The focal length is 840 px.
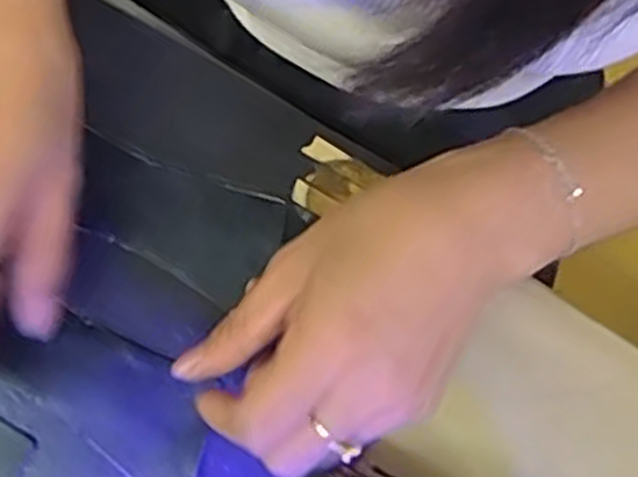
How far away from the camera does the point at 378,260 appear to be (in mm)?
286

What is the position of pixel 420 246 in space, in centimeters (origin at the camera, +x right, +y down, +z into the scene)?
(3.2, 0.3, 29.0)

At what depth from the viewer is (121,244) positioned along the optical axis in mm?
360

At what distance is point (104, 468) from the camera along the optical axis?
0.339 metres

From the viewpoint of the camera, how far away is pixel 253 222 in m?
0.373

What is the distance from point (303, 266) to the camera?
0.296 m

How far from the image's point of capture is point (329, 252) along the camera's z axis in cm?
29.2

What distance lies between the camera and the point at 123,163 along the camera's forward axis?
362 millimetres

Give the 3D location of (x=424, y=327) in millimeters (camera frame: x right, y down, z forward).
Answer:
(34, 30, 288)

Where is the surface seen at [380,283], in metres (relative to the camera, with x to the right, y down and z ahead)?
(0.019, 0.015, 0.282)

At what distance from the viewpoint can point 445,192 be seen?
0.300 meters

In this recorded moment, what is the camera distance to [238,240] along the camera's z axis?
37.0 centimetres
